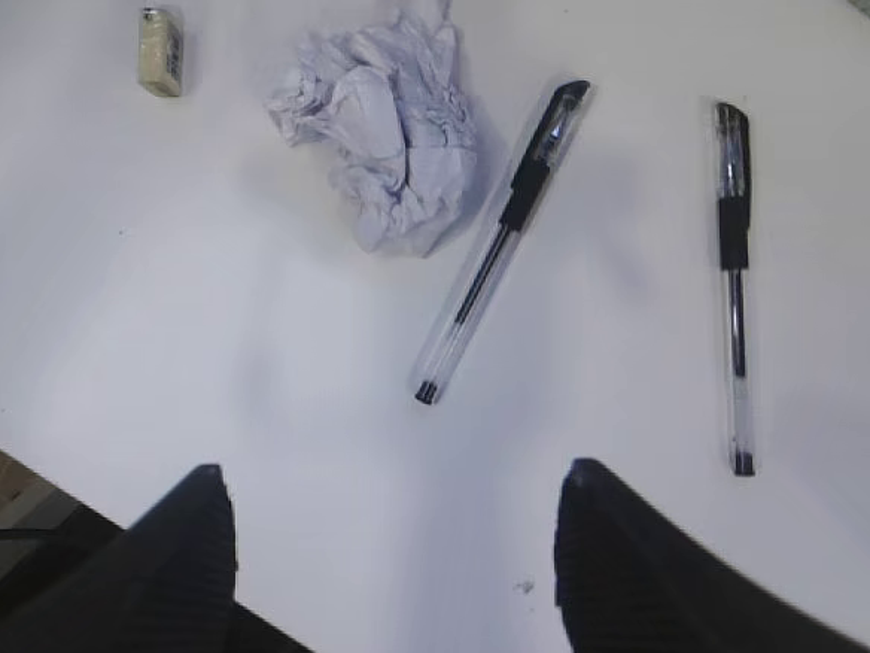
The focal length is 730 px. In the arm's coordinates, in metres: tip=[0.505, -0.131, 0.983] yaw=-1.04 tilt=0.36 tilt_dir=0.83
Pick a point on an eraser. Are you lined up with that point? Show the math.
Eraser: pixel (160, 51)
Where the gripper would land: (431, 350)
Gap right in the image ≈ -0.116 m
Gap up in the image ≈ 0.130 m
Image right, in the arm's axes = (cos(yaw), sin(yaw)) = (cos(-1.04), sin(-1.04)) = (0.506, -0.862)
Image up, in the arm's axes = (-sin(yaw), cos(yaw)) = (0.862, 0.506)
Move = gap right × image right + gap up × image up = -0.116 × (0.506, -0.862) + 0.130 × (0.862, 0.506) = (0.053, 0.166) m
New position = tip + move = (0.505, -0.131) + (0.053, 0.166) = (0.558, 0.035) m
Length of the move = √(0.053² + 0.166²) = 0.174 m
Lined up (within 0.02 m)? 0.174 ≥ 0.02, so no
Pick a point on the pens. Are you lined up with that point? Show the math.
Pens: pixel (502, 246)
Where the gripper would land: (431, 350)
Gap right in the image ≈ 0.031 m
Gap up in the image ≈ 0.045 m
Image right, in the arm's axes = (cos(yaw), sin(yaw)) = (cos(-1.04), sin(-1.04)) = (0.506, -0.862)
Image up, in the arm's axes = (-sin(yaw), cos(yaw)) = (0.862, 0.506)
Move = gap right × image right + gap up × image up = 0.031 × (0.506, -0.862) + 0.045 × (0.862, 0.506) = (0.054, -0.004) m
New position = tip + move = (0.505, -0.131) + (0.054, -0.004) = (0.559, -0.135) m
Length of the move = √(0.054² + (-0.004)²) = 0.054 m
Lined up (within 0.02 m)? 0.054 ≥ 0.02, so no
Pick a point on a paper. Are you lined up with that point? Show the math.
Paper: pixel (386, 127)
Where the gripper would land: (431, 350)
Gap right in the image ≈ -0.015 m
Gap up in the image ≈ 0.090 m
Image right, in the arm's axes = (cos(yaw), sin(yaw)) = (cos(-1.04), sin(-1.04)) = (0.506, -0.862)
Image up, in the arm's axes = (-sin(yaw), cos(yaw)) = (0.862, 0.506)
Move = gap right × image right + gap up × image up = -0.015 × (0.506, -0.862) + 0.090 × (0.862, 0.506) = (0.070, 0.058) m
New position = tip + move = (0.505, -0.131) + (0.070, 0.058) = (0.575, -0.073) m
Length of the move = √(0.070² + 0.058²) = 0.091 m
Lined up (within 0.02 m)? 0.091 ≥ 0.02, so no
